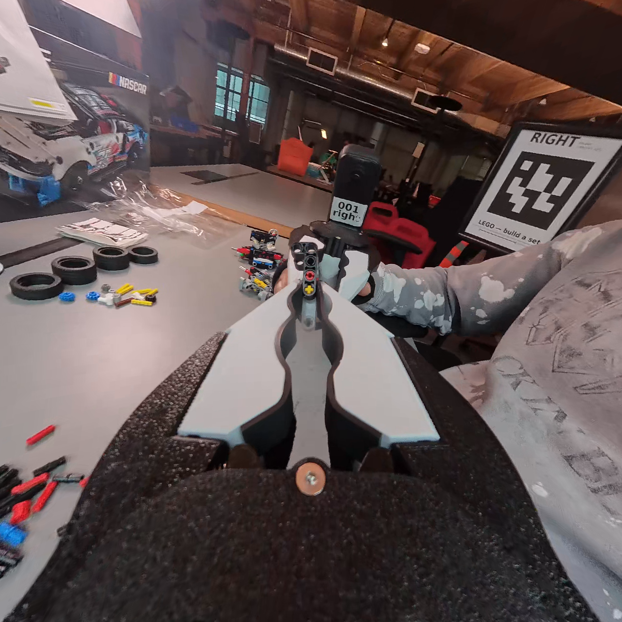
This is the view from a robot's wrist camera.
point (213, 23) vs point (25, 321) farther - Point (213, 23)
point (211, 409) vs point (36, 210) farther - Point (36, 210)
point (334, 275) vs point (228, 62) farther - Point (228, 62)
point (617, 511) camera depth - 19.1 cm
